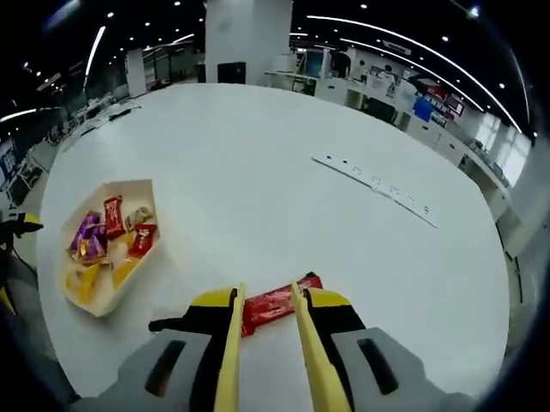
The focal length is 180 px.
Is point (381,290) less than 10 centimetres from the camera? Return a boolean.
False
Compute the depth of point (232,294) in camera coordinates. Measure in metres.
Roughly 0.089 metres from the viewpoint.
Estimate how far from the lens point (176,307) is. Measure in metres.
Looks like 0.143 metres.
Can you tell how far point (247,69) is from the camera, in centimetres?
I'd say 204.7 centimetres.
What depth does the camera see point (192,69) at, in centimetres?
It's 387.9 centimetres away.
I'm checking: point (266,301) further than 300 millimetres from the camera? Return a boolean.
False
